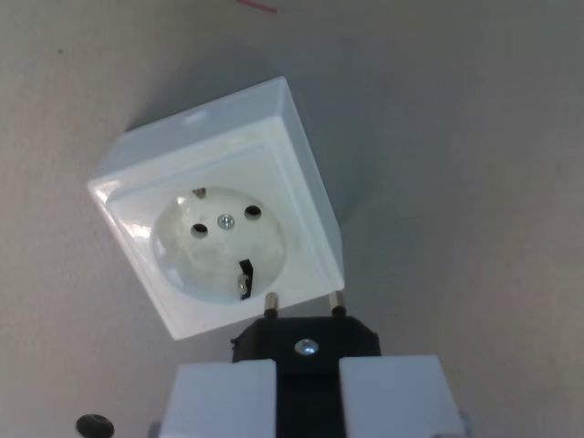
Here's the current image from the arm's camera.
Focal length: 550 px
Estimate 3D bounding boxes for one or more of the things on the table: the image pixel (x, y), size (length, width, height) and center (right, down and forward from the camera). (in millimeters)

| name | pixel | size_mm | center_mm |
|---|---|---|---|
| white power socket | [218, 206] | [58, 58, 56] | [-19, -6, 179] |

